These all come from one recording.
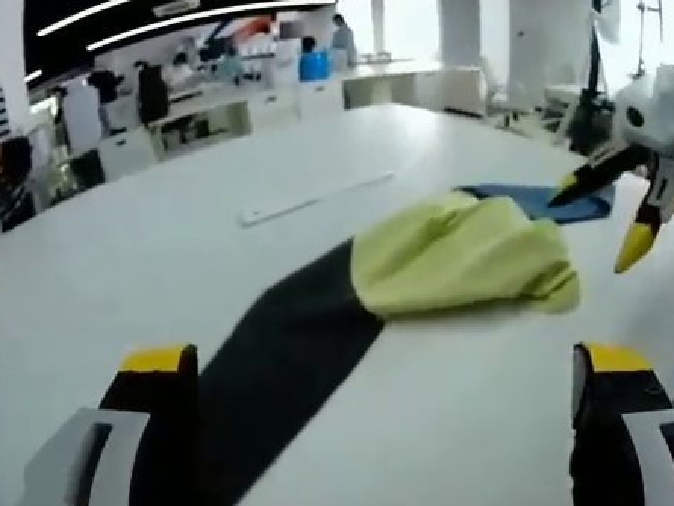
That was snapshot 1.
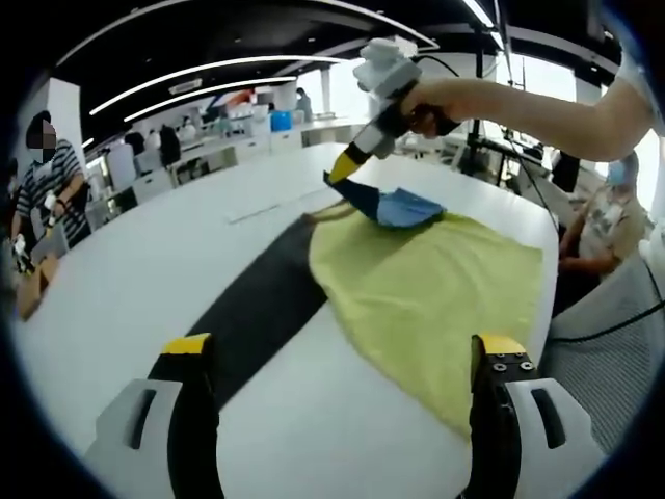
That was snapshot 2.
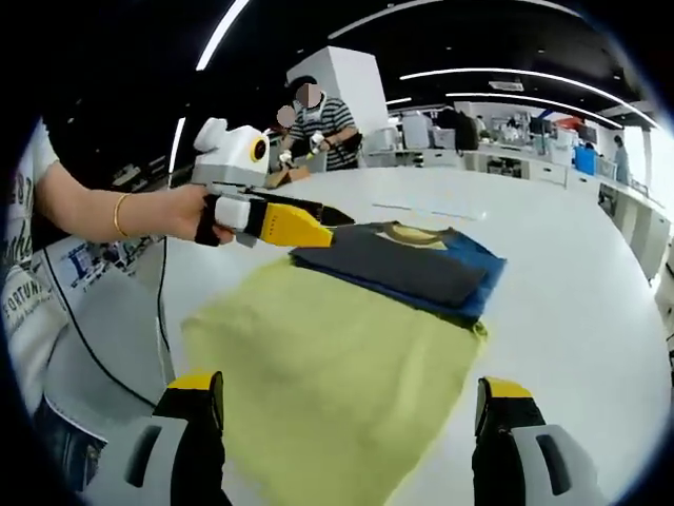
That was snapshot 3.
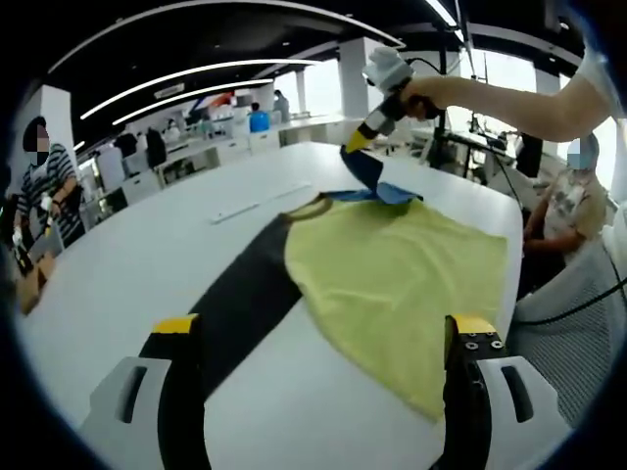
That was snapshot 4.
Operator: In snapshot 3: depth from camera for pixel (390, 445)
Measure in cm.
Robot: 12.3 centimeters
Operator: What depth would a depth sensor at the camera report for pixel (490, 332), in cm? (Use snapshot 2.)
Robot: 20.4 centimeters
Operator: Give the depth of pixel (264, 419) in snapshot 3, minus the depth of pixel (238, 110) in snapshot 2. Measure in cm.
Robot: -445.3 centimeters
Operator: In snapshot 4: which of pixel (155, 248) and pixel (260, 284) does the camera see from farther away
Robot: pixel (155, 248)
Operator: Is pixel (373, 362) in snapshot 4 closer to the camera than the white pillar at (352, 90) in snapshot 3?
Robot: yes
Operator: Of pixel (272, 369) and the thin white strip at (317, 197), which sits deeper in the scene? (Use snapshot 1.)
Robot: the thin white strip at (317, 197)
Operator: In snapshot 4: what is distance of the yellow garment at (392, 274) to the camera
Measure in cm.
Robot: 28.5 centimeters
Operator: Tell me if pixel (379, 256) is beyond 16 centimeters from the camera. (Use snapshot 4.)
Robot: yes
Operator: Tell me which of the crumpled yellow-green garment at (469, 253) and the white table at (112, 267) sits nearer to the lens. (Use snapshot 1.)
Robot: the crumpled yellow-green garment
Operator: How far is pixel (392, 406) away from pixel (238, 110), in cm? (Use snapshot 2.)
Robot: 646.5 centimeters
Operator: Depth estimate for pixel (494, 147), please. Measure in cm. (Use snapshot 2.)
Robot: 63.3 centimeters
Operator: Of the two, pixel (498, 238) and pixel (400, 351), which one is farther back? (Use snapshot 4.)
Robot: pixel (498, 238)
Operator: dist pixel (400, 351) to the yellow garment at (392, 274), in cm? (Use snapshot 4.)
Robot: 11.9 centimeters
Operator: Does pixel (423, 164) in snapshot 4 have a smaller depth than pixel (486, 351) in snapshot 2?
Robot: no
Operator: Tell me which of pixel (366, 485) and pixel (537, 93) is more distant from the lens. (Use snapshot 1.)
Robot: pixel (537, 93)
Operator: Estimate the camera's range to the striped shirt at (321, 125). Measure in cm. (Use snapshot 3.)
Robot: 141.9 centimeters
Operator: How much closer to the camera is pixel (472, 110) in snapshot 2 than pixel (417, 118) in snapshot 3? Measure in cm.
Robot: 173.4 centimeters
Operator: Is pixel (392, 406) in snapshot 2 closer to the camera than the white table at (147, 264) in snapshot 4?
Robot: yes
